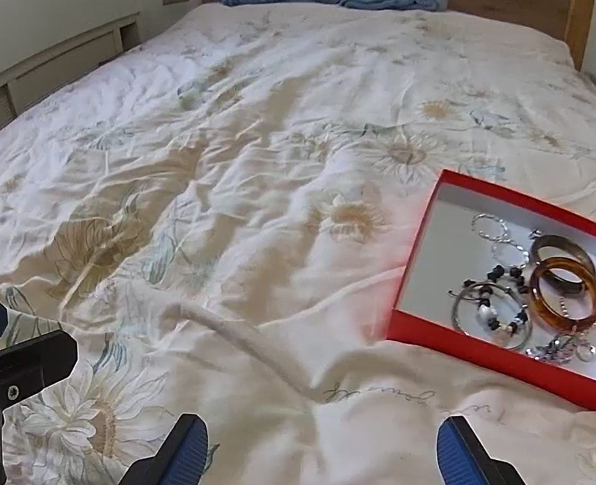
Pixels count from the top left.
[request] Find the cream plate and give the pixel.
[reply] Not in view.
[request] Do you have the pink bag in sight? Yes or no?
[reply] No.
